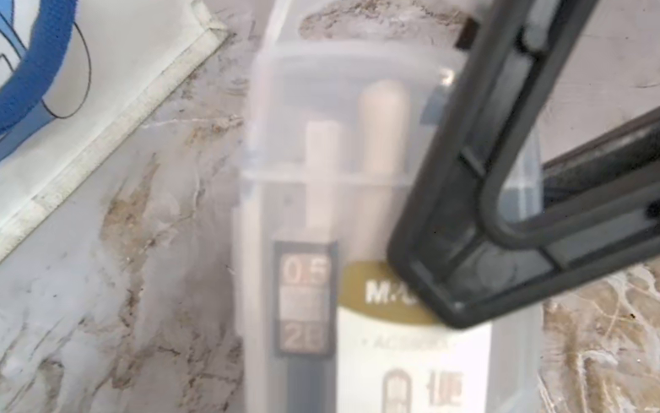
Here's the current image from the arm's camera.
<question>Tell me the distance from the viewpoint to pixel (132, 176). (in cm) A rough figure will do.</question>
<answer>32</answer>
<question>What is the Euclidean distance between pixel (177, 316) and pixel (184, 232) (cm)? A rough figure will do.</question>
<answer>4</answer>
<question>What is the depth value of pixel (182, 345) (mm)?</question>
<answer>256</answer>
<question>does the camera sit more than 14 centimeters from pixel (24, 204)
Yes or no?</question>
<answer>yes</answer>
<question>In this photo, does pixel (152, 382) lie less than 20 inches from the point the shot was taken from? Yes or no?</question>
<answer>yes</answer>
